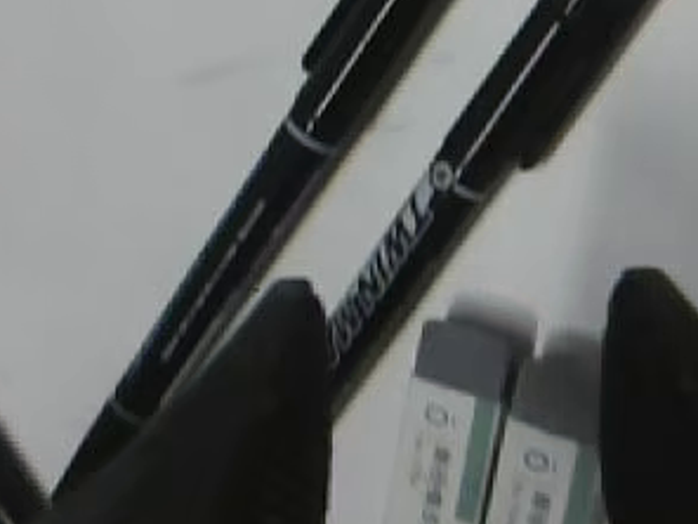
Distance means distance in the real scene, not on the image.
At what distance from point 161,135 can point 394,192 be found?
4.0 cm

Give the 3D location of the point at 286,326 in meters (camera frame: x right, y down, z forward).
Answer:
(-0.005, 0.006, 0.106)

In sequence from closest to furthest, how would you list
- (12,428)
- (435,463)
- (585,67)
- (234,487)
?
(234,487) → (585,67) → (435,463) → (12,428)

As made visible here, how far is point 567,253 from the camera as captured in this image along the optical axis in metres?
0.166

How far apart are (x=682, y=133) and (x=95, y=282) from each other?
3.97 inches

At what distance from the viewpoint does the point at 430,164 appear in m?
0.174

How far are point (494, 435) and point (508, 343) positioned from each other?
0.046 ft

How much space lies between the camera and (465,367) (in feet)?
0.575

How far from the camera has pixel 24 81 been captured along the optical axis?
7.74 inches

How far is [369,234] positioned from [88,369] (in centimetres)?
5.8

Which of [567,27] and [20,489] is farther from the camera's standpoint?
[20,489]

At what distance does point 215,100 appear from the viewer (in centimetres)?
18.3

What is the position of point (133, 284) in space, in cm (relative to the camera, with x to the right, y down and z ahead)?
(-3.5, 0.3, 19.8)

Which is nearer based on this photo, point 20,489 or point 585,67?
point 585,67

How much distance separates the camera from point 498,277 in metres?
0.171

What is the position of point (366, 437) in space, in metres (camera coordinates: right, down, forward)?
(0.003, 0.027, 0.187)

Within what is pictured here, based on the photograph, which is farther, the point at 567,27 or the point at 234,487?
the point at 567,27

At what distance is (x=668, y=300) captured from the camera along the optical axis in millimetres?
110

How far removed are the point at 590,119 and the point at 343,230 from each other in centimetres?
4.3

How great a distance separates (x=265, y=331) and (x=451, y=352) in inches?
2.94

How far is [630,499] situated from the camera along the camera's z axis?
107 mm

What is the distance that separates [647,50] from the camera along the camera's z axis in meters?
0.154

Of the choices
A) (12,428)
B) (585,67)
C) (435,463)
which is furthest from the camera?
(12,428)
